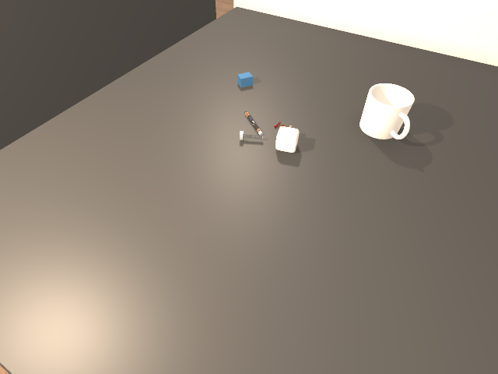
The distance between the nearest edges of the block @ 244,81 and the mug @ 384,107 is 0.285m.
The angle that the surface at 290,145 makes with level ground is 90 deg.
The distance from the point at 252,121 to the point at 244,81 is 0.155m.
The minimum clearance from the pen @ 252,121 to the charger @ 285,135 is 0.037m.
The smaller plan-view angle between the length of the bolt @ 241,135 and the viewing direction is 86 deg.
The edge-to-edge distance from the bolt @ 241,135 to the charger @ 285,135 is 0.031m.
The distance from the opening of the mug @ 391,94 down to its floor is 0.078m.
